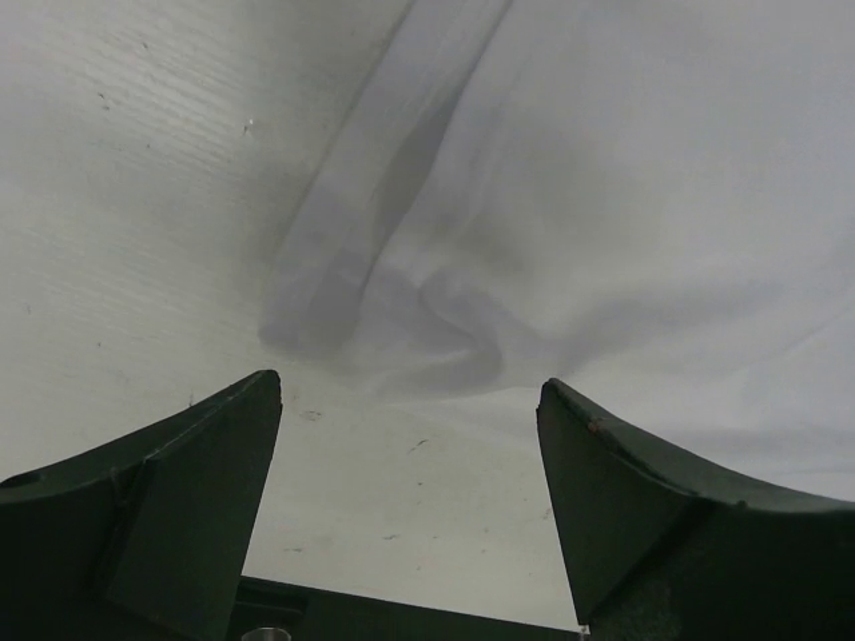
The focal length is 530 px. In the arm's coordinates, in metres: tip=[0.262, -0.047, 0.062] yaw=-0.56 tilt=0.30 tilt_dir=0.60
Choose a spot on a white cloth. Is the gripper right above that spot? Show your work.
White cloth: at (592, 194)
Where the gripper would land: (395, 292)
Error right in the picture ≈ 0.066 m
Error up in the picture ≈ 0.036 m
Picture right, in the arm's axes = (cos(yaw), sin(yaw)) = (cos(-0.56), sin(-0.56)) = (0.847, -0.531)
Picture up, in the arm's axes = (-sin(yaw), cos(yaw)) = (0.531, 0.847)
Move = error right × picture right + error up × picture up = 0.066 × (0.847, -0.531) + 0.036 × (0.531, 0.847) = (0.075, -0.005) m
New position = tip + move = (0.262, -0.047) + (0.075, -0.005) = (0.337, -0.052) m
Length of the move = √(0.075² + (-0.005)²) = 0.075 m
Lined up (within 0.02 m)? 0.075 ≥ 0.02, so no
